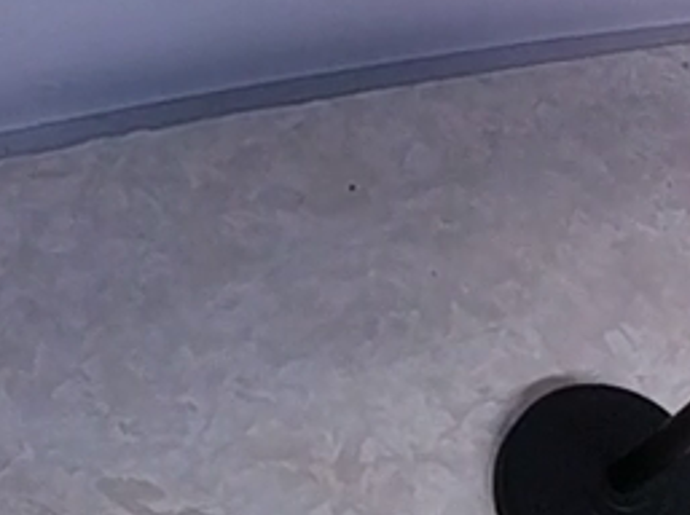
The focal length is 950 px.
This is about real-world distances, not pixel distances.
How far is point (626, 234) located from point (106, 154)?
0.300 meters

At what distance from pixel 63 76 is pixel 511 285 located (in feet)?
0.888

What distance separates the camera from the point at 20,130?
517mm

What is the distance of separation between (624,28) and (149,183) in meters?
0.391

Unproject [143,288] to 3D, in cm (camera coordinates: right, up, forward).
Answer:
(-9.8, -1.5, 45.5)

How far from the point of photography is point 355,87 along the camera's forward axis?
581 mm

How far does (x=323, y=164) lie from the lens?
52.5 cm

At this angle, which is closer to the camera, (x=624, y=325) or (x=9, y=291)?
(x=9, y=291)

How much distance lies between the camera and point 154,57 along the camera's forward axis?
1.716 ft

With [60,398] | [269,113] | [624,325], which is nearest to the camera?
[60,398]

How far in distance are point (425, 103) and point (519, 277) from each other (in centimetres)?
13.0

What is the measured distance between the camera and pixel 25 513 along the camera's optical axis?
1.234 feet

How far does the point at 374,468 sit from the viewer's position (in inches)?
16.67

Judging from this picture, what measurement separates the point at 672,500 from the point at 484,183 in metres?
0.211

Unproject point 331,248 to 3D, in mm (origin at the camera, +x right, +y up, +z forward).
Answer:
(-7, 5, 491)

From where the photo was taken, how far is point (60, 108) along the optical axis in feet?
1.709

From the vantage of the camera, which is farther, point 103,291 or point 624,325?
point 624,325

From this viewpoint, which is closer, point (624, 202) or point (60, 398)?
point (60, 398)

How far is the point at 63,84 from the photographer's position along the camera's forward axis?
50.9cm

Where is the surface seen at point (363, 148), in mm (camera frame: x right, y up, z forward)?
(11, 62, 538)

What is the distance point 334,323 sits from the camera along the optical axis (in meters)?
0.465

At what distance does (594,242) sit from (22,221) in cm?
31.4

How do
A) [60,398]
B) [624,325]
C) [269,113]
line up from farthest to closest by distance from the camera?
1. [269,113]
2. [624,325]
3. [60,398]
